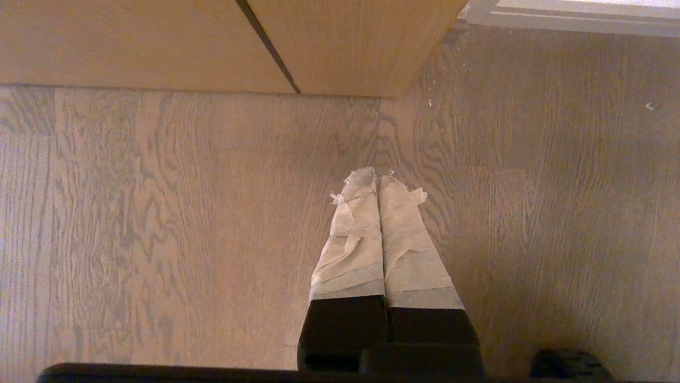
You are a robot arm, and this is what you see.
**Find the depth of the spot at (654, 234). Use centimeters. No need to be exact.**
Close to 58 cm.

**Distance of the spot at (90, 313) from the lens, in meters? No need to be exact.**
Roughly 0.61 m from the viewpoint.

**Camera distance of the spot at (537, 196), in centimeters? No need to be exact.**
The spot at (537, 196) sits about 58 cm away.

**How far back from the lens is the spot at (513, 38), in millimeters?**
Around 560 mm.

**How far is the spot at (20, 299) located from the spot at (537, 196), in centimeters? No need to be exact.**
About 92 cm, straight-line.

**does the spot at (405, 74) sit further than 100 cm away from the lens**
no

